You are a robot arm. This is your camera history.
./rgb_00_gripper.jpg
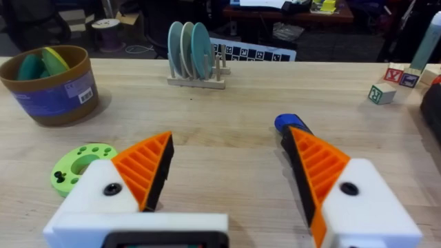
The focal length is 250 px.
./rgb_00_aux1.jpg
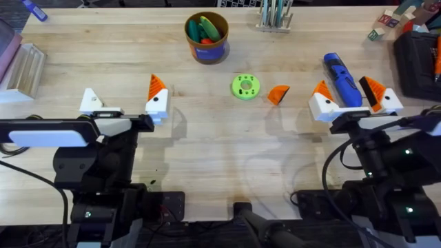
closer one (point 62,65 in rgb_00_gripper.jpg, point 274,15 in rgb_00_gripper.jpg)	point 62,65 in rgb_00_gripper.jpg
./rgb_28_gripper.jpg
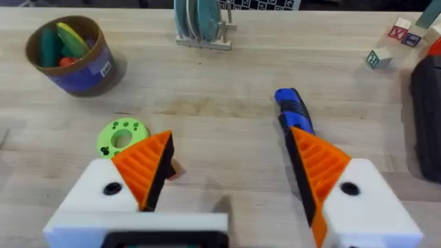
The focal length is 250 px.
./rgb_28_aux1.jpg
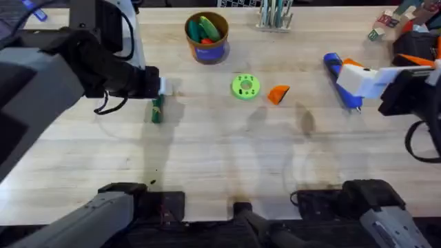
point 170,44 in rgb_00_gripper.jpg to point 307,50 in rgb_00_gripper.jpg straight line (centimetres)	258.4
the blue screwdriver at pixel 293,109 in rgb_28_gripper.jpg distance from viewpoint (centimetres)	44.5
